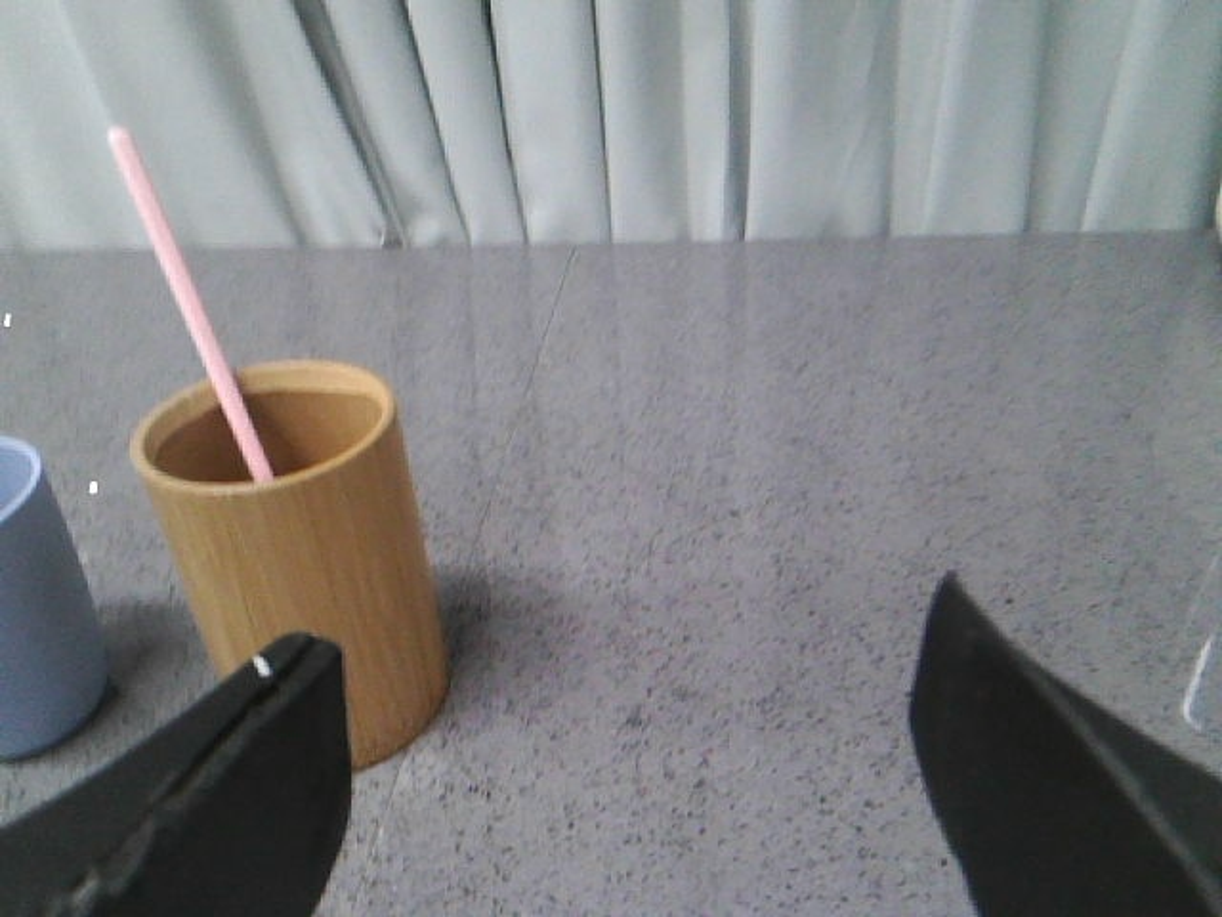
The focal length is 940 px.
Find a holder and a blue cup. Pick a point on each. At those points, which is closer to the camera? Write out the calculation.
Holder: pixel (294, 549), depth ~ 28.7 cm
Blue cup: pixel (37, 600), depth ~ 33.2 cm
Comparison: 28.7 < 33.2
Closer to the camera: holder
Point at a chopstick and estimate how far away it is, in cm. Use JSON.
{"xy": [188, 298], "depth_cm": 32.7}
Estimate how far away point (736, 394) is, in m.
0.557
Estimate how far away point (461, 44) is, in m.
0.701
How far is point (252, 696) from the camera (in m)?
0.095
